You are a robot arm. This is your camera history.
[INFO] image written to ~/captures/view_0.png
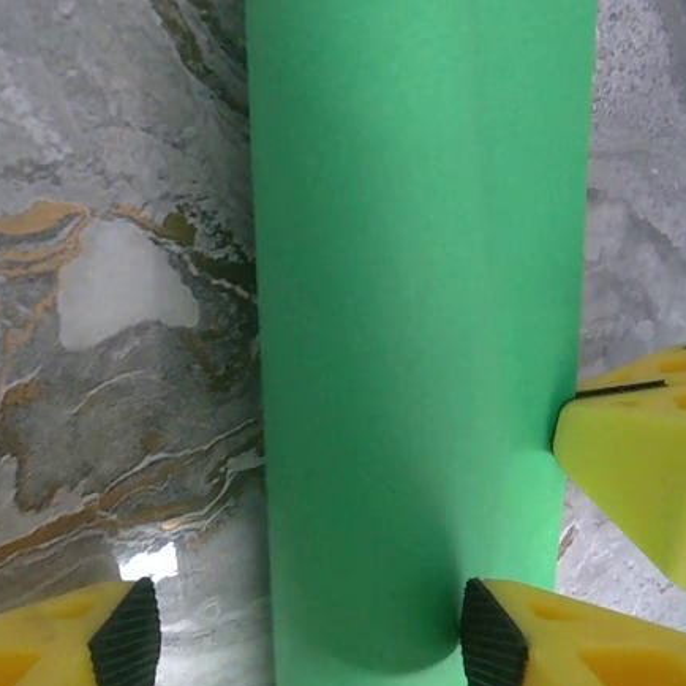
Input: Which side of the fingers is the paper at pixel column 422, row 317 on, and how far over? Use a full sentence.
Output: The lateral move that lines the hand up with the paper at pixel column 422, row 317 is 0.016 meters right.
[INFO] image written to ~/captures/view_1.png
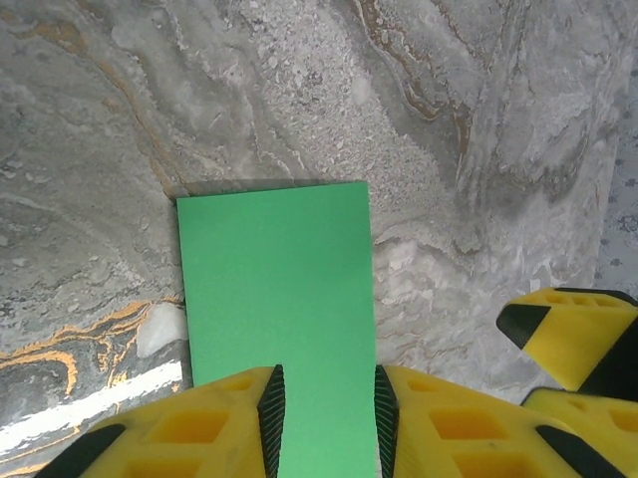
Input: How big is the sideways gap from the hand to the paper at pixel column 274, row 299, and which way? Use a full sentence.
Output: The off-center distance of the paper at pixel column 274, row 299 from the gripper centerline is 0.022 meters left.
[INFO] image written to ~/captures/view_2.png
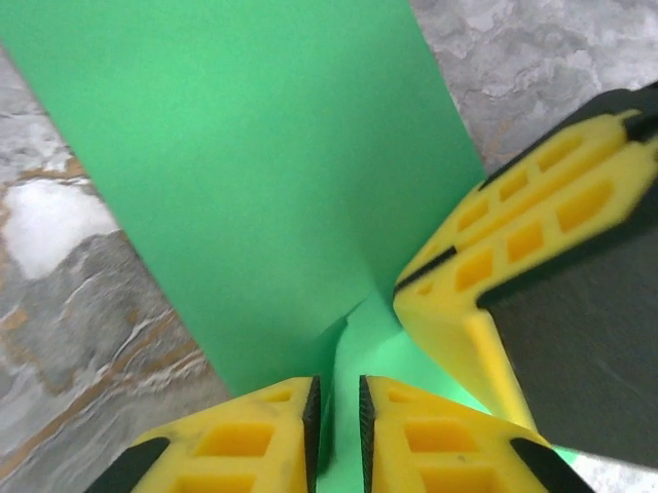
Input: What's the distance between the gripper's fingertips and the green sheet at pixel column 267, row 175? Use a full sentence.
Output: The Euclidean distance from the gripper fingertips to the green sheet at pixel column 267, row 175 is 0.055 meters.
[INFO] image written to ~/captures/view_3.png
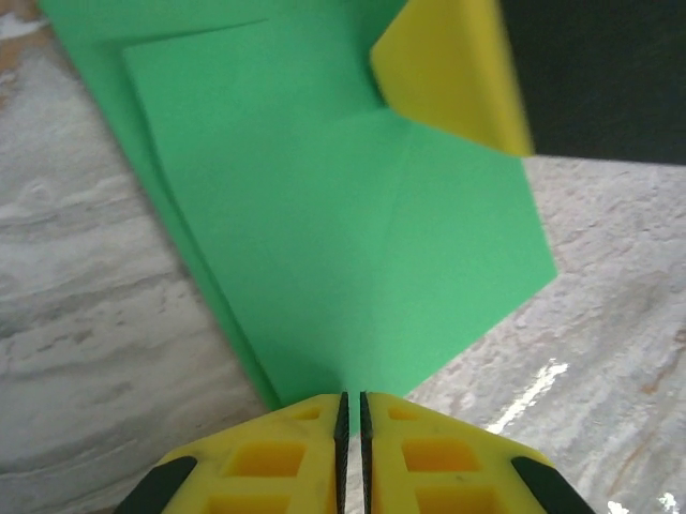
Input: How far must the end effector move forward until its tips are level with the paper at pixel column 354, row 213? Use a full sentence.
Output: Along where the gripper points, the separation between its tips and the paper at pixel column 354, row 213 is 0.024 meters.
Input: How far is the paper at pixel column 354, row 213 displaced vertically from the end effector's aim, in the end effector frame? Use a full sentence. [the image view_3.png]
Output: Viewed through the wrist-mounted camera, the paper at pixel column 354, row 213 is displaced vertically from the gripper's boresight by 0.039 meters up.
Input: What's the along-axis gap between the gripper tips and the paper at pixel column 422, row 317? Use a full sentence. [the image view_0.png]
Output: Projected onto the approach axis, the distance from the fingertips to the paper at pixel column 422, row 317 comes to 0.015 meters.
